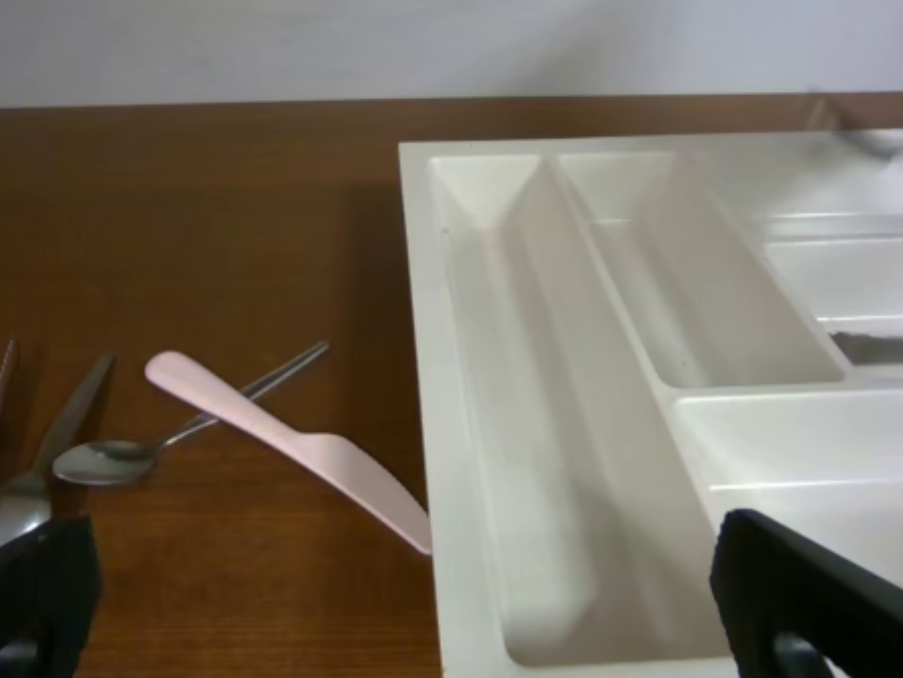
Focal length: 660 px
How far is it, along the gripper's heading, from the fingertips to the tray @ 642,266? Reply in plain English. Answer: The tray @ 642,266 lies ahead of the gripper tips, along the gripper axis, by 0.303 m.
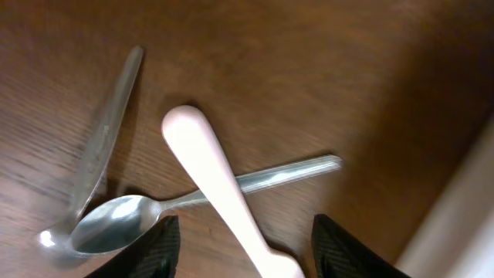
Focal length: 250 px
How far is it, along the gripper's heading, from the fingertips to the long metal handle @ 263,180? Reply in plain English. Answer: The long metal handle @ 263,180 lies ahead of the gripper tips, along the gripper axis, by 0.044 m.
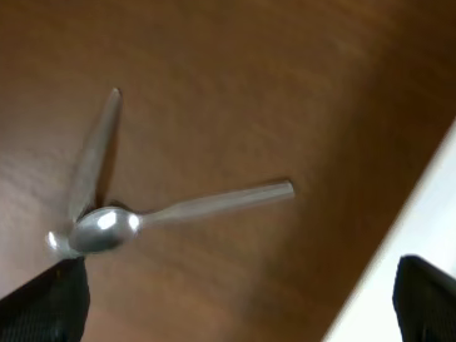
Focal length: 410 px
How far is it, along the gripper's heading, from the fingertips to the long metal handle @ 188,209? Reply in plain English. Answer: The long metal handle @ 188,209 lies ahead of the gripper tips, along the gripper axis, by 0.133 m.
